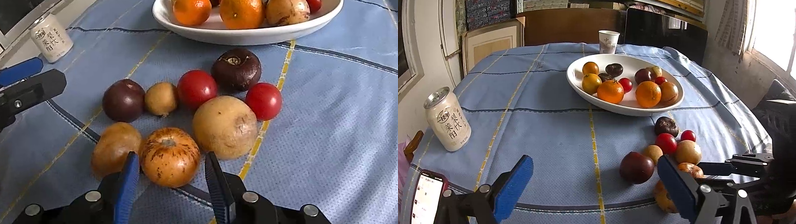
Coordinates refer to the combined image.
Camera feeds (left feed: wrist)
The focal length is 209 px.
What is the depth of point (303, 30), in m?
0.14
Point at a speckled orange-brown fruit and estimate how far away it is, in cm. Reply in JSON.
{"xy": [170, 157], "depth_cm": 11.5}
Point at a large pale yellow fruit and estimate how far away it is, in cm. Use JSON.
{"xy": [223, 127], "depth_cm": 12.2}
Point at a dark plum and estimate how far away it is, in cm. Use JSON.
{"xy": [124, 100], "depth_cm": 16.4}
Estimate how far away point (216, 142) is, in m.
0.12
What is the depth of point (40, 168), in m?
0.19
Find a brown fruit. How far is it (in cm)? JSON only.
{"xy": [115, 148], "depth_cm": 12.6}
